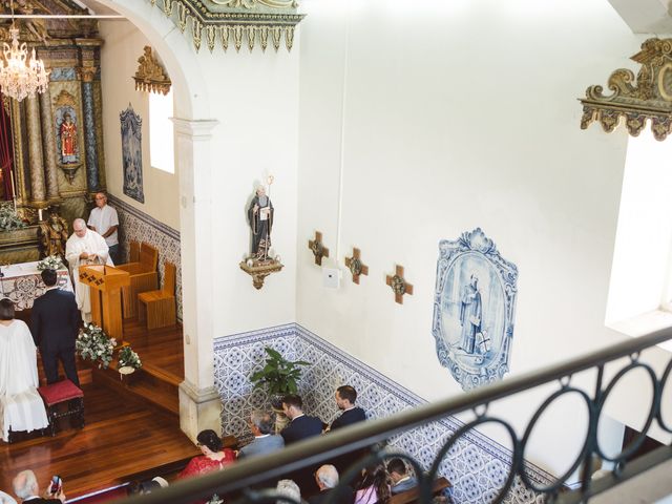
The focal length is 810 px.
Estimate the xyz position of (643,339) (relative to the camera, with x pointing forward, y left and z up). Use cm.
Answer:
(293, -110, -31)

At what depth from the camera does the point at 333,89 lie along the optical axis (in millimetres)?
8492

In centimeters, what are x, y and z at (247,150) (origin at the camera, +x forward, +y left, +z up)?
(887, 97, 110)

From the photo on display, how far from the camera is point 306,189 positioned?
30.2 ft

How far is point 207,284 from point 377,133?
2.59 m

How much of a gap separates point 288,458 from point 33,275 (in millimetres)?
10750

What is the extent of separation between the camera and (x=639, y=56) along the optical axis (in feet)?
16.9

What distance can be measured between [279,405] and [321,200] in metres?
2.28

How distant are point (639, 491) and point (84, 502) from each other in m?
6.18

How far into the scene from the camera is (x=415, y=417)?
7.63 feet

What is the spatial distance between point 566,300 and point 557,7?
2.17 metres

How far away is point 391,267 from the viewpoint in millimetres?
8008

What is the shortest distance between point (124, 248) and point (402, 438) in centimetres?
749

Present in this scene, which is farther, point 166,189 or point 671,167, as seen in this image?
point 166,189

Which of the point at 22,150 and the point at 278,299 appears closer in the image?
the point at 278,299

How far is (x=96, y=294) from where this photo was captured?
11422 mm

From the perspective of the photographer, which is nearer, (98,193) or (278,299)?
(278,299)

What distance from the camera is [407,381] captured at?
7.95 m

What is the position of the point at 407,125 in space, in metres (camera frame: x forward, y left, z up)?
(7.53, -0.67, 1.17)

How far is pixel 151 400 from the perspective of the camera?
9828mm

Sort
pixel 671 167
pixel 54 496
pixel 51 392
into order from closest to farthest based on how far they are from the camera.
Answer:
pixel 671 167
pixel 54 496
pixel 51 392

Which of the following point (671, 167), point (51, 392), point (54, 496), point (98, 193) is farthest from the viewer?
point (98, 193)

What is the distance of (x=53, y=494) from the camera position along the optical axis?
743 centimetres
